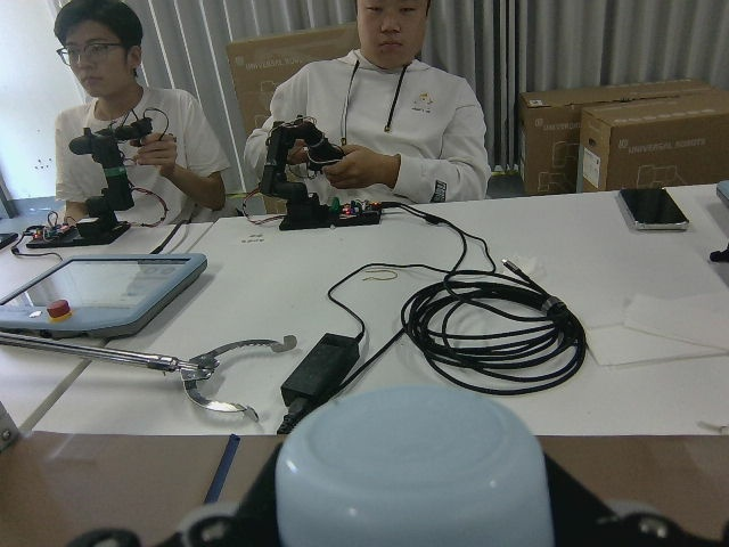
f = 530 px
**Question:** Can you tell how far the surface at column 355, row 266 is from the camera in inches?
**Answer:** 34.2 inches

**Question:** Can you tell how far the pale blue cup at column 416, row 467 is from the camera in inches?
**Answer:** 4.3 inches

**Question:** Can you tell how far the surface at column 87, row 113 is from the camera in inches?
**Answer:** 55.0 inches

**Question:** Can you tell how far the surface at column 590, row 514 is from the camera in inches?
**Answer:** 4.4 inches

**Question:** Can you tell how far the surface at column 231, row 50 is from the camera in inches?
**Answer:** 102.6 inches

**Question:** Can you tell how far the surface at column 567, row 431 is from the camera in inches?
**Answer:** 20.4 inches

